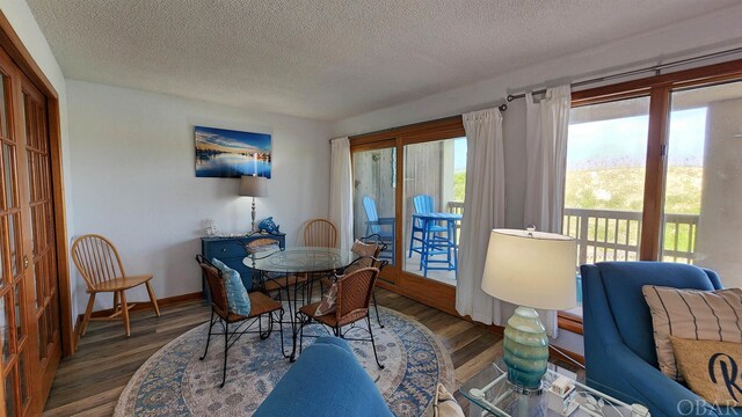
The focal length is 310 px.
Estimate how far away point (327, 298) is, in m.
2.326
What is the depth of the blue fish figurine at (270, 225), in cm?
418.0
